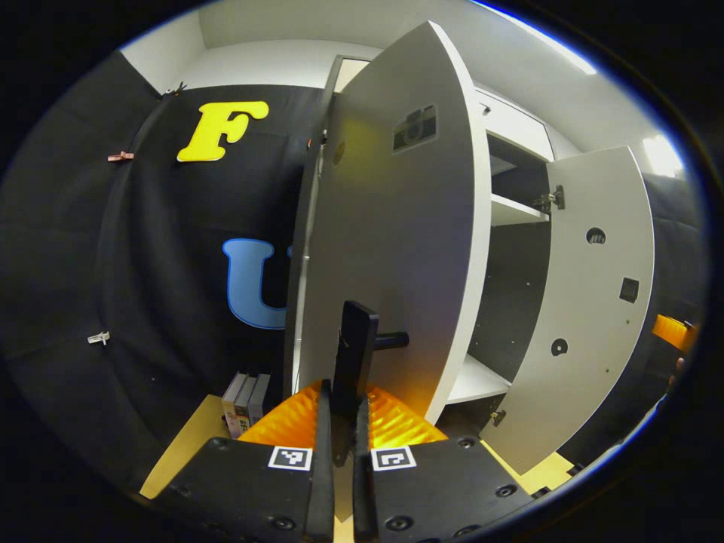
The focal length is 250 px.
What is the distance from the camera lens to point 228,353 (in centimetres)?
63.6

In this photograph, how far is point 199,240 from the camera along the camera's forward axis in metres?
0.584

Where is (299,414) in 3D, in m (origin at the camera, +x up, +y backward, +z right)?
(-0.076, -0.092, -0.028)

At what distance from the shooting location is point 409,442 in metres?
0.072

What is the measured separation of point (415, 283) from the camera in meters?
0.136

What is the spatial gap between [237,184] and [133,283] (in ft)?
1.676

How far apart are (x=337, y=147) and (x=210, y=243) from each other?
21.06 inches

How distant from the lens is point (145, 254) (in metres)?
0.527

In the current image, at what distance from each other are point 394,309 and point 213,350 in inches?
28.58

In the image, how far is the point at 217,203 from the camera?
0.588 meters

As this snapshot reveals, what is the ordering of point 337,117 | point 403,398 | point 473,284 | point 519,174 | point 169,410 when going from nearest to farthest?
point 473,284 → point 403,398 → point 337,117 → point 519,174 → point 169,410

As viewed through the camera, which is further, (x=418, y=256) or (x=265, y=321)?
(x=265, y=321)

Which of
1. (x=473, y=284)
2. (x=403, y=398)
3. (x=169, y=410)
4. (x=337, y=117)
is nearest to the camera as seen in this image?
(x=473, y=284)

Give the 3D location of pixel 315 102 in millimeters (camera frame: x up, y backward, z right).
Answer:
(666, -627, -141)

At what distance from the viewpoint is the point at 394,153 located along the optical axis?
0.160 m

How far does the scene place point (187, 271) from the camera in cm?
58.0

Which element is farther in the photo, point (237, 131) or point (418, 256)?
point (237, 131)

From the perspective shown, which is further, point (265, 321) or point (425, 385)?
point (265, 321)

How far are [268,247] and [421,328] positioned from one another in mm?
606

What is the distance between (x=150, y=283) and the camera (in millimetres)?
540

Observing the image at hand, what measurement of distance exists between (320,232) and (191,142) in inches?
28.07

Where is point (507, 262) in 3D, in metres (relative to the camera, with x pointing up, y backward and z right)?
(0.027, -0.542, 0.375)

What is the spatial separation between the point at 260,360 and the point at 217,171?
682 mm
